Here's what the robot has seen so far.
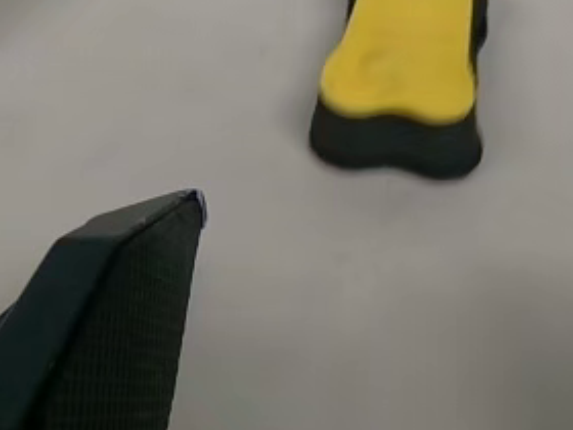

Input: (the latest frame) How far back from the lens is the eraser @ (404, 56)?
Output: approximately 16.9 cm
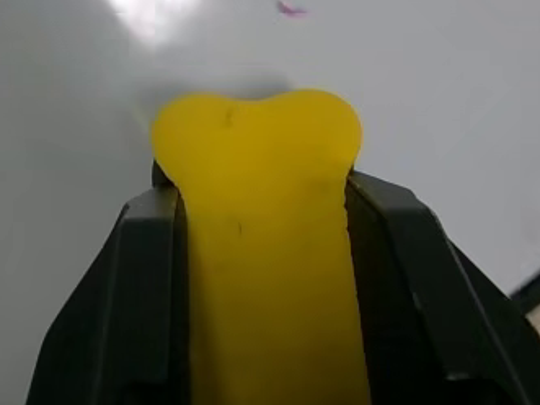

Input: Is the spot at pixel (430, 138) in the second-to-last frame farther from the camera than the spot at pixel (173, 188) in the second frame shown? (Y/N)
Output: Y
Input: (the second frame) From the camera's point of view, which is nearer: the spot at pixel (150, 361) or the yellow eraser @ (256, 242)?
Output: the spot at pixel (150, 361)
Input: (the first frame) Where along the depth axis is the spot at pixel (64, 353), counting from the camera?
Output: approximately 6.7 cm
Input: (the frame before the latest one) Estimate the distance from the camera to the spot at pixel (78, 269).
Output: approximately 7.5 cm
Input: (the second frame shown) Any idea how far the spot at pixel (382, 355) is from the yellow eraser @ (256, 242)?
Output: approximately 2.2 cm
